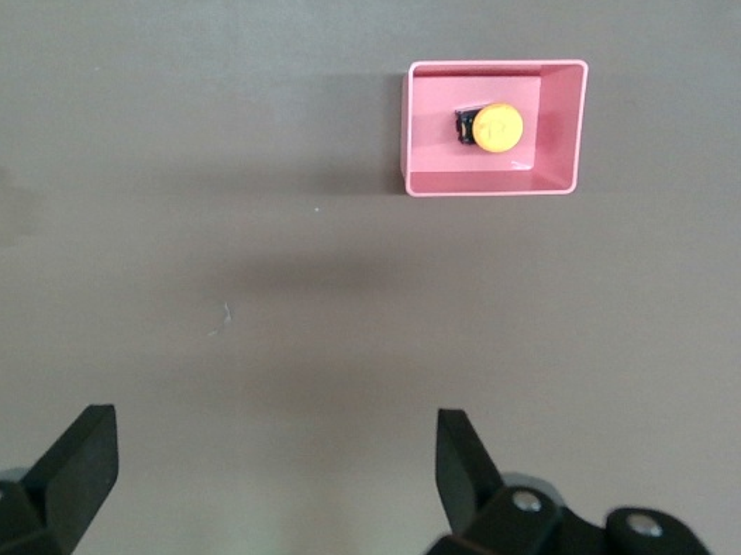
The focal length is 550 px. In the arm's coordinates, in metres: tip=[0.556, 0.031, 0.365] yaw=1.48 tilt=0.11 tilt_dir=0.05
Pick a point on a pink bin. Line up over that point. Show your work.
Pink bin: at (441, 166)
Where the gripper would land: (296, 203)
Offset right in the image ≈ 0.138 m
Offset up in the image ≈ 0.034 m
Image right, in the arm's axes = (cos(yaw), sin(yaw)) = (cos(1.48), sin(1.48)) = (0.091, 0.996)
Image up, in the arm's axes = (-sin(yaw), cos(yaw)) = (-0.996, 0.091)
Move = offset right × image right + offset up × image up = 0.138 × (0.091, 0.996) + 0.034 × (-0.996, 0.091) = (-0.021, 0.141) m
New position = tip + move = (0.556, 0.031) + (-0.021, 0.141) = (0.535, 0.172) m
Distance to move = √((-0.021)² + 0.141²) = 0.143 m
Lined up already (within 0.02 m)? 0.143 ≥ 0.02, so no
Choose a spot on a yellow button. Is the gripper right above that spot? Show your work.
Yellow button: at (497, 123)
Where the gripper would land: (296, 203)
Offset right in the image ≈ 0.161 m
Offset up in the image ≈ 0.077 m
Image right, in the arm's axes = (cos(yaw), sin(yaw)) = (cos(1.48), sin(1.48)) = (0.091, 0.996)
Image up, in the arm's axes = (-sin(yaw), cos(yaw)) = (-0.996, 0.091)
Move = offset right × image right + offset up × image up = 0.161 × (0.091, 0.996) + 0.077 × (-0.996, 0.091) = (-0.062, 0.167) m
New position = tip + move = (0.556, 0.031) + (-0.062, 0.167) = (0.494, 0.198) m
Distance to move = √((-0.062)² + 0.167²) = 0.178 m
Lined up (within 0.02 m)? 0.178 ≥ 0.02, so no
